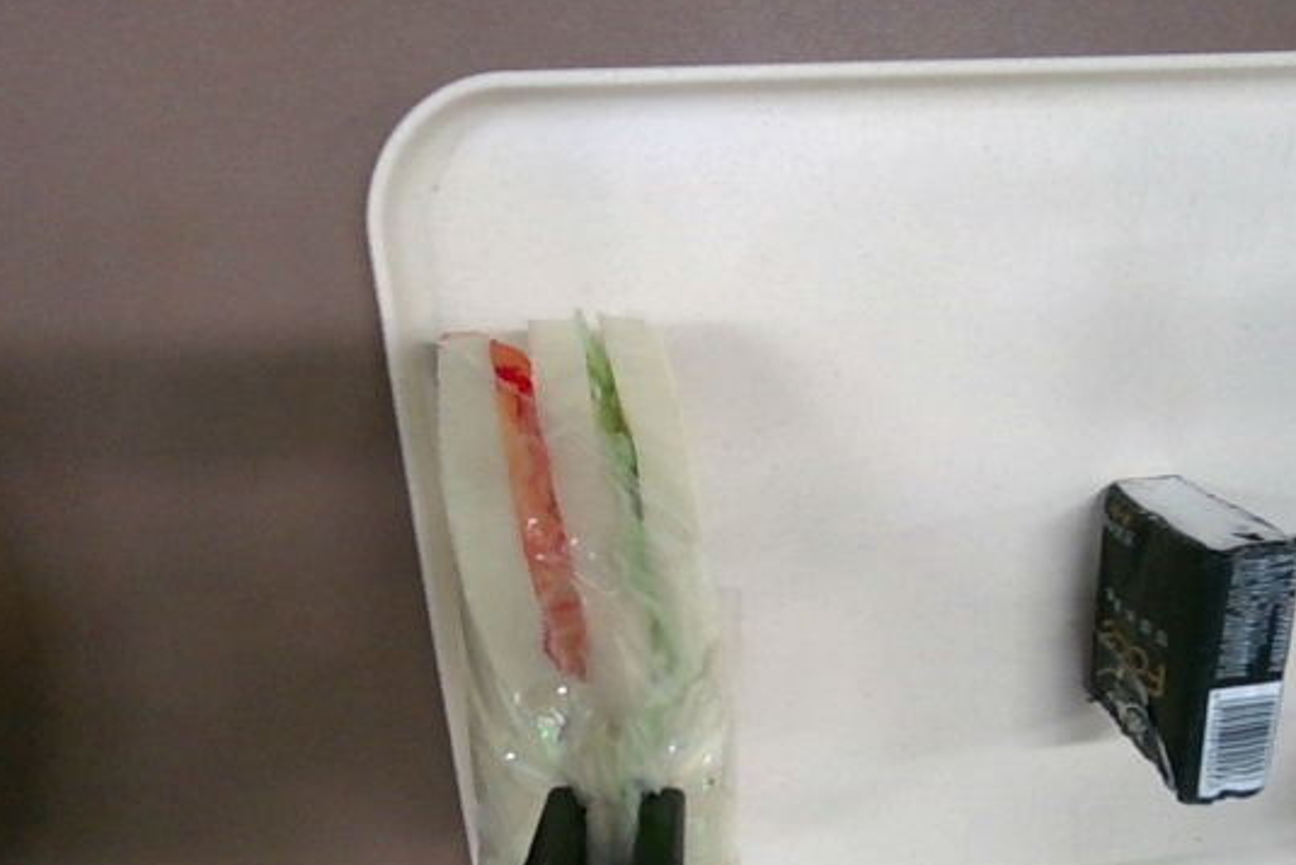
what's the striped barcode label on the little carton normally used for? scanning at a checkout
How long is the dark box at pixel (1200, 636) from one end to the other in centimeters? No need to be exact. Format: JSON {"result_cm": 8}
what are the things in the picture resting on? a white tray
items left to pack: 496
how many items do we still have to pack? there are 496 items left to pack.
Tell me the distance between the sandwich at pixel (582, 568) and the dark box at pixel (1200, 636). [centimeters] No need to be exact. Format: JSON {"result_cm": 16}
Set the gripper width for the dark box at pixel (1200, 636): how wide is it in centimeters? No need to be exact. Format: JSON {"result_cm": 5}
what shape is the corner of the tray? rounded
